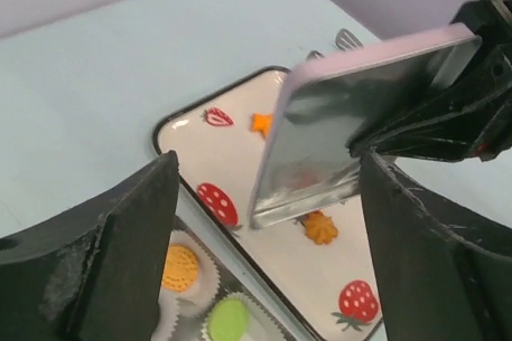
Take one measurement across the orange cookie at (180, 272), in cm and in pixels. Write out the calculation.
Actual size ≈ 4.5 cm
Opposite edges: (177, 292), (185, 247)
Size in pixels = √((185 − 177)² + (292 − 247)²) = 46 px
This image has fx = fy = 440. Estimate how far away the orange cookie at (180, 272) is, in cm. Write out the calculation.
Depth = focal length × actual size / size in pixels = 440 × 4.5 / 46 = 43.0 cm
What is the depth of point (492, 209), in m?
0.654
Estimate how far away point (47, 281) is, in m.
0.063
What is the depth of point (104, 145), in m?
0.536
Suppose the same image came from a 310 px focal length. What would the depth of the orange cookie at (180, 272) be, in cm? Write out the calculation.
Depth = focal length × actual size / size in pixels = 310 × 4.5 / 46 = 30.3 cm
